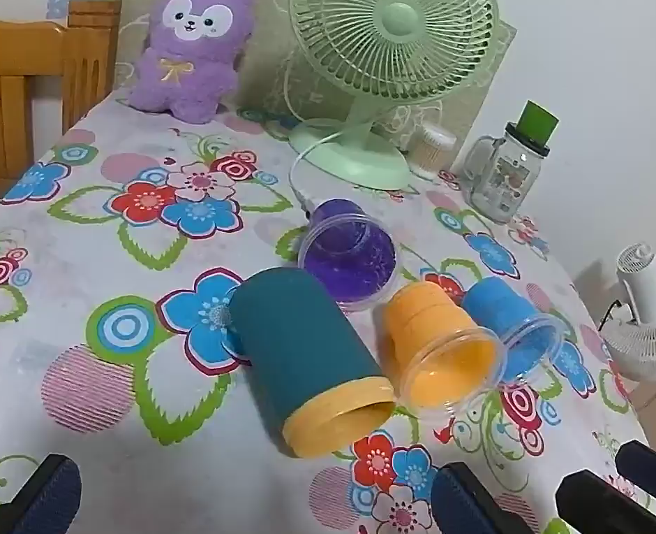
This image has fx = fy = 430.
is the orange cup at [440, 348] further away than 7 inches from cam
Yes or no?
Yes
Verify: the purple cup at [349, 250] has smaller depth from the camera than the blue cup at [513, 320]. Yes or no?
No
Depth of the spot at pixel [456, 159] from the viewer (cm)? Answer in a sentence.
The z-distance from the camera to the spot at pixel [456, 159] is 70.7 centimetres.
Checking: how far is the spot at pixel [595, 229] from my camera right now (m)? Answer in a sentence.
The z-distance from the camera to the spot at pixel [595, 229] is 0.819 metres.
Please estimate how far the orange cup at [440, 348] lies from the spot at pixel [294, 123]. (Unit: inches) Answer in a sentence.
The 3D distance between the orange cup at [440, 348] and the spot at pixel [294, 123] comes to 18.5 inches.
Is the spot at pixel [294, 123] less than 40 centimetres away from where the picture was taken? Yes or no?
No
